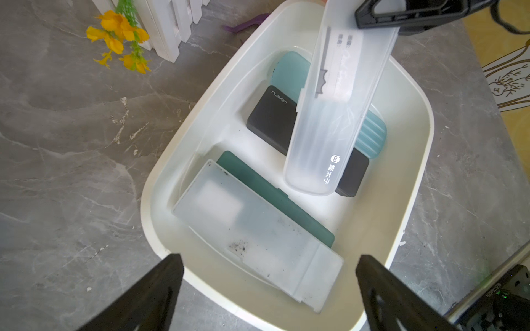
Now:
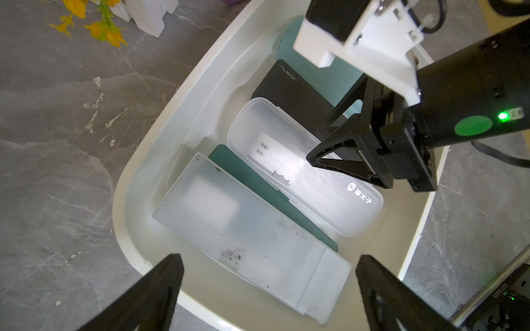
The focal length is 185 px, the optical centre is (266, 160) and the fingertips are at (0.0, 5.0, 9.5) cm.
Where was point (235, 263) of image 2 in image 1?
[240, 253]
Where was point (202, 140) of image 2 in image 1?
[211, 148]
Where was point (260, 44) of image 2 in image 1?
[258, 69]
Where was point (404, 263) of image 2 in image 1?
[389, 256]
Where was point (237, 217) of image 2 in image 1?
[242, 214]
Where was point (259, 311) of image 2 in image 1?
[261, 297]
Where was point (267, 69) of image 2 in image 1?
[261, 93]
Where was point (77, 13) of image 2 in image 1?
[116, 50]
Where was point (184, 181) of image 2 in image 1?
[198, 183]
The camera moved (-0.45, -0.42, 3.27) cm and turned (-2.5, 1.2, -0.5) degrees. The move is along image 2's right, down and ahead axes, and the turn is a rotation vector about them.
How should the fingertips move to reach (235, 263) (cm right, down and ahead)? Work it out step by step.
Same point in image 1: (240, 253)
Lens distortion: small
Without the rotation = (240, 253) rotated by (2.5, -1.2, 0.5) degrees = (236, 243)
Shift in y = 243 - 263 = -20 px
Pixels from centre = 243 - 160 = 83 px
Depth = (focal length · move down - pixels from centre · move ahead) / shift = (185 · (-0.42) - 83 · 3.27) / (-20) = (-77.7 - 271.41) / (-20) = -349.11 / (-20) = 17.5 cm
Right of the camera ≈ -2.9 cm
Down from the camera ≈ 9.1 cm
From the fingertips = (right, down, depth) - fingertips = (-2.9, 9.1, 17.5) - (0.0, 5.0, 9.5) = (-2.9, 4.1, 8.0) cm
Would the fingertips close on that exact spot? no
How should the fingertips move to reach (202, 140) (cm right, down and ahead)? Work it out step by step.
Same point in image 1: (211, 148)
Lens distortion: small
Without the rotation = (211, 148) rotated by (2.5, -1.2, 0.5) degrees = (207, 139)
Shift in x = 207 - 202 = 5 px, too small to triangulate
Depth ≈ 23.4 cm
Right of the camera ≈ -8.1 cm
Down from the camera ≈ -2.3 cm
From the fingertips = (right, down, depth) - fingertips = (-8.1, -2.3, 23.4) - (0.0, 5.0, 9.5) = (-8.1, -7.3, 13.9) cm
Would the fingertips close on that exact spot? no
